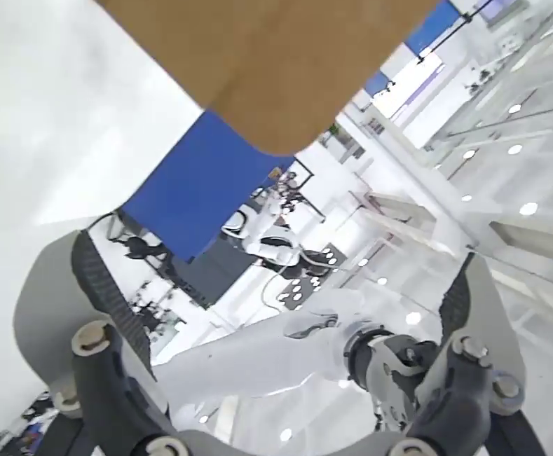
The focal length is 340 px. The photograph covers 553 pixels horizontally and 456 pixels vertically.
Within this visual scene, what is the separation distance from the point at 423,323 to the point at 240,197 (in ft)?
23.671

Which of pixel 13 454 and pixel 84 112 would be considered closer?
pixel 84 112

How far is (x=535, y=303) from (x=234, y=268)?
519.0 centimetres

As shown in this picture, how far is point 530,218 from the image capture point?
5.513 m

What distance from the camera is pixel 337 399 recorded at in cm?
727.3

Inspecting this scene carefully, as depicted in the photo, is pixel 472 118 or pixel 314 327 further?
pixel 472 118

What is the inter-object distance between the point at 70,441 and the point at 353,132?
7.625 meters

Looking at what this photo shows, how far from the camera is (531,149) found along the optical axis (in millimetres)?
6196

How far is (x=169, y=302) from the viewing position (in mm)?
6888

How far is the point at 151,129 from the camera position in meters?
0.456

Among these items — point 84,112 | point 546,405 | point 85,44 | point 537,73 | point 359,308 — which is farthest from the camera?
point 537,73

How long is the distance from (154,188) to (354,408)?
7282mm

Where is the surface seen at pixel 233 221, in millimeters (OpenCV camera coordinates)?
(-317, -44, 2494)

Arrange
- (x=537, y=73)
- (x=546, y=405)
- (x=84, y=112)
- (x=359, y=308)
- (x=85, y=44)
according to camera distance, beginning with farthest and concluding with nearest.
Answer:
(x=537, y=73) → (x=546, y=405) → (x=359, y=308) → (x=84, y=112) → (x=85, y=44)

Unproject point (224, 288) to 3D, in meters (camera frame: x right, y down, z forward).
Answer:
(-0.979, 1.146, 6.378)

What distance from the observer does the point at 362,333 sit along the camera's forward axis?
0.339m

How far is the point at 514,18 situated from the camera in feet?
20.286

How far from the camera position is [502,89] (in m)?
6.769

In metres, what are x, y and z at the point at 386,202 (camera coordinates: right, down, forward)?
(2.926, -0.668, 8.855)

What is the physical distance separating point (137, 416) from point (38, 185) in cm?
34.5

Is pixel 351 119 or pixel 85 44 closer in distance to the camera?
pixel 85 44

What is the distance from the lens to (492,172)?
23.006ft

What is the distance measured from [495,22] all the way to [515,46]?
671mm
